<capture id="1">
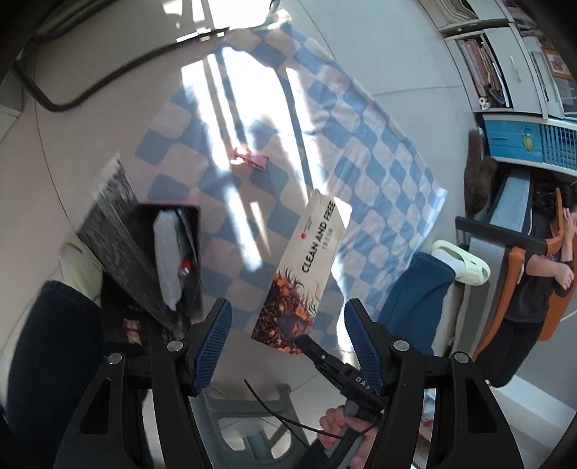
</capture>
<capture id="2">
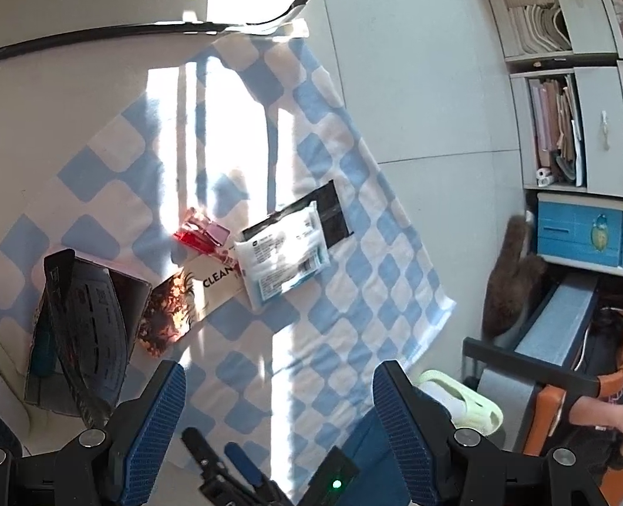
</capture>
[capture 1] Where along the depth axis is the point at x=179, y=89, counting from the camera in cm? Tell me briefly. It's about 26 cm away.
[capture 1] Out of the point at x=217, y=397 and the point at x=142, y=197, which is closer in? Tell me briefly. Looks like the point at x=142, y=197.
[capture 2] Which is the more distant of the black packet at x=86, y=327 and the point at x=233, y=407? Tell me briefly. I'd go with the point at x=233, y=407.
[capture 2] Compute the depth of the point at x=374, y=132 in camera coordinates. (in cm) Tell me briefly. Roughly 61 cm from the viewpoint.
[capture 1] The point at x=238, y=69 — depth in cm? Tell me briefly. The camera is 29 cm from the point at x=238, y=69.
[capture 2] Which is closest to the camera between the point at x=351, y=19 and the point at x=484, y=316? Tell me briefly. The point at x=351, y=19.
